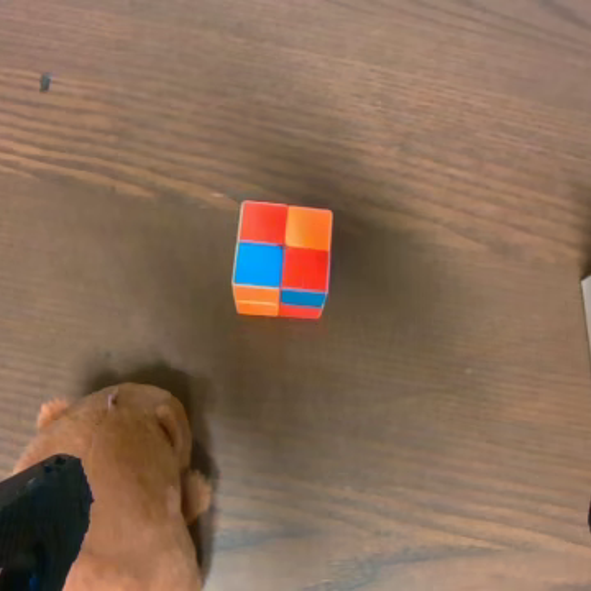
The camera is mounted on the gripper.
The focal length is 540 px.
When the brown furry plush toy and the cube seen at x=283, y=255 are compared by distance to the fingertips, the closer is the brown furry plush toy.
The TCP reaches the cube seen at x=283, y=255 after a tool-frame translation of 2.6 cm left, 3.2 cm down and 19.1 cm forward.
